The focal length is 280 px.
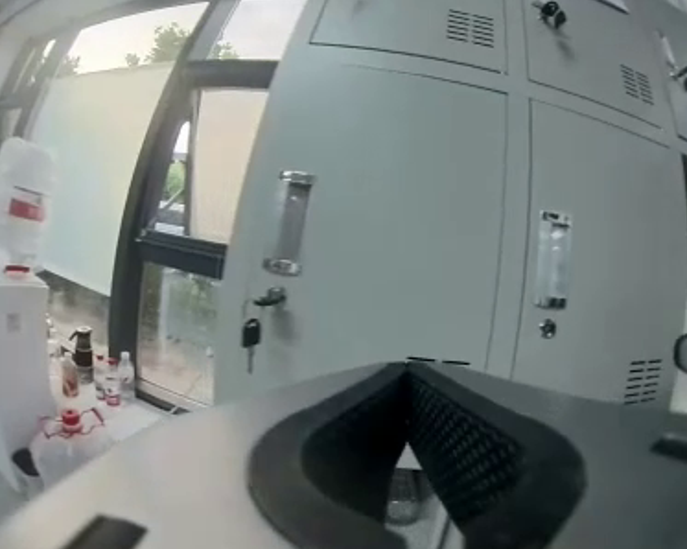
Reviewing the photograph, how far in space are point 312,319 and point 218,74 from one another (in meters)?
1.32

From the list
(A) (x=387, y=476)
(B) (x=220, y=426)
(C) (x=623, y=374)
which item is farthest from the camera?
(C) (x=623, y=374)

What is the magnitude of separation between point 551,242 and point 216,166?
1.21 meters

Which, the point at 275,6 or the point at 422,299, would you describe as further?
the point at 275,6

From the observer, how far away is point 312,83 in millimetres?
284

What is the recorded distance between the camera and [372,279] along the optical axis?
28.0cm

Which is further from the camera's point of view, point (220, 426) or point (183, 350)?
point (183, 350)

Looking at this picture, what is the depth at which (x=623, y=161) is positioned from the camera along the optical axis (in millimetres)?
227

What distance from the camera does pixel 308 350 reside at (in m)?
0.29

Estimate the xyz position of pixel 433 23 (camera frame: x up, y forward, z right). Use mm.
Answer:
(328, 260, 106)

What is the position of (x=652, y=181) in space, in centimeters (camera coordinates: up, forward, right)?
(10.9, 21.9, 41.3)

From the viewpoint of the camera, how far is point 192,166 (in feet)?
3.67

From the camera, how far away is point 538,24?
0.770 ft

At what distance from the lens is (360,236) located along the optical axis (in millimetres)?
281

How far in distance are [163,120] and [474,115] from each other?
1.36 meters

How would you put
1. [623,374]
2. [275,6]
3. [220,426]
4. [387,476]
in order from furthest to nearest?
1. [275,6]
2. [623,374]
3. [387,476]
4. [220,426]

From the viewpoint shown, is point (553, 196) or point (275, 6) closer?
point (553, 196)

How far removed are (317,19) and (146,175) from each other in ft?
3.75

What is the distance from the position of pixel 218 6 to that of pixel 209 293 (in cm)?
145.8

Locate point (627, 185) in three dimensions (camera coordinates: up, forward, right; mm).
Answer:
(101, 228, 357)

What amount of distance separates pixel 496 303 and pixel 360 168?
0.20 metres

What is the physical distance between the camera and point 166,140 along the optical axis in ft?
3.63

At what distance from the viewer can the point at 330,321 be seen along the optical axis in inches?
11.34
